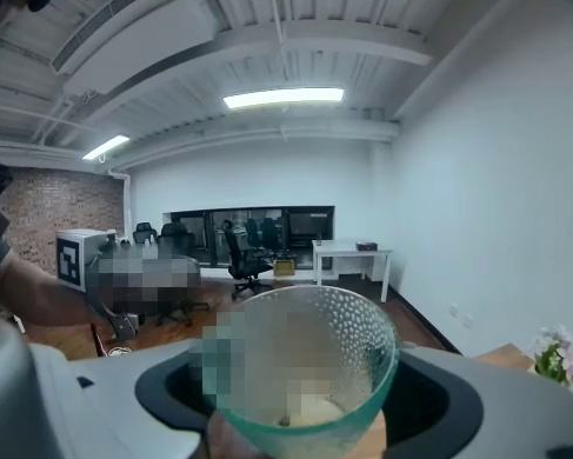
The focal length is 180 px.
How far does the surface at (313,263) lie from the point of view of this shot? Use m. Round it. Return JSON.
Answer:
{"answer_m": 3.2}
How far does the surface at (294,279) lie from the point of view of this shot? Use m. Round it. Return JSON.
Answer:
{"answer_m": 3.0}
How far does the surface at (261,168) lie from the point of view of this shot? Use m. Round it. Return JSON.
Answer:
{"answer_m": 3.1}
